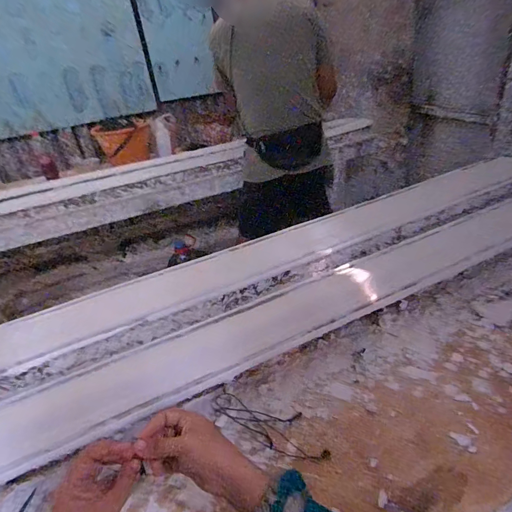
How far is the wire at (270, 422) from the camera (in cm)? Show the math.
Opposite edges: (213, 410), (331, 453)
Real size ≈ 17.8 cm
Size in pixels = √((331 - 213)² + (453 - 410)²) = 126 px
Focal length ≈ 350 px
Distance = focal length × real size / size in pixels = 350 × 17.8 / 126 = 49.4 cm
